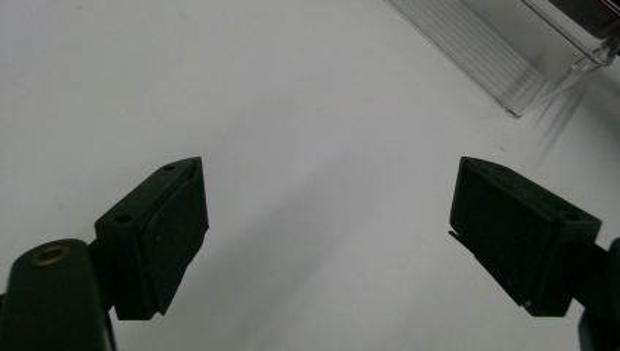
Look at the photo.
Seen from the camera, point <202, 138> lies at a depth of 19.2 centimeters.
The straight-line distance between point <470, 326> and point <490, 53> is 26.3 centimeters.
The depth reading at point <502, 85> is 30.0 centimeters.
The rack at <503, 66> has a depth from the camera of 31.3 centimeters.
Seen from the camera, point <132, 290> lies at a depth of 6.8 centimeters.
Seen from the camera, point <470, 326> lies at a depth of 19.0 centimeters.
